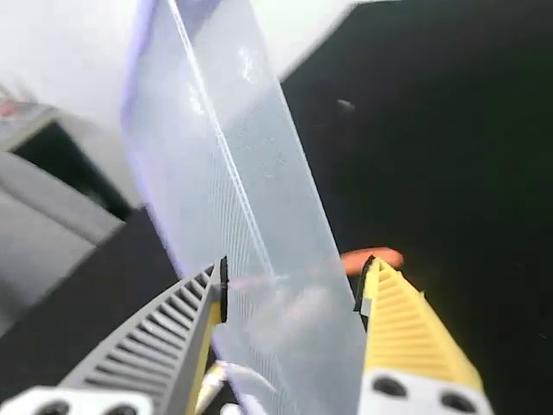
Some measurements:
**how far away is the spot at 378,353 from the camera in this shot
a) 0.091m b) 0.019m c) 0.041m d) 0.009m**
a

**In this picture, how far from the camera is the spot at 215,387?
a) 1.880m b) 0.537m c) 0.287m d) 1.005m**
c

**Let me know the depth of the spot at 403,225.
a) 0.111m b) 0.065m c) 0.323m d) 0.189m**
c

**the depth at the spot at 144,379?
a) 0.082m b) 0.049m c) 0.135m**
a

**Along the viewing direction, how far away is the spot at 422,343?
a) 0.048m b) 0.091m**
b

